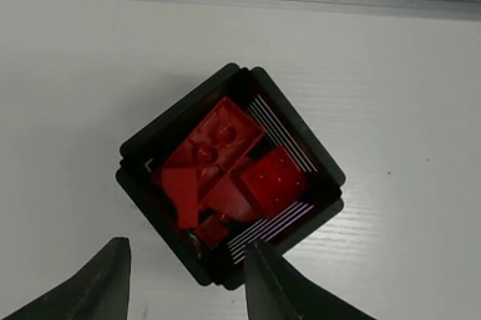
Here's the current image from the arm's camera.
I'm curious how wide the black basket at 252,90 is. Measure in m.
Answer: 0.084 meters
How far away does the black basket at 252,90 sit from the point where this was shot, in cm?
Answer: 24.5 centimeters
